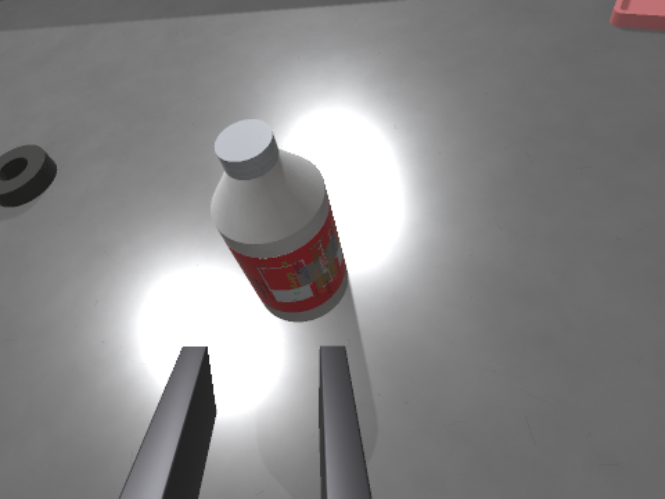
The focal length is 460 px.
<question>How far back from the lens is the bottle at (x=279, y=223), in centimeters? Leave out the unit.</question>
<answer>23.5</answer>
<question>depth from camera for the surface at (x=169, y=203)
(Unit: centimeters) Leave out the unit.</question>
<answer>40.3</answer>
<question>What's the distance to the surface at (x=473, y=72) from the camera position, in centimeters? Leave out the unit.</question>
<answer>43.3</answer>
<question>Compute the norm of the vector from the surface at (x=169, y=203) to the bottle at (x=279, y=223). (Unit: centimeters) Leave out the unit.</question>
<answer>20.9</answer>
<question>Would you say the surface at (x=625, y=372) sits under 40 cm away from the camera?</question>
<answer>Yes.</answer>
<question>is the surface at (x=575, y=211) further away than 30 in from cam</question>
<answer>No.</answer>
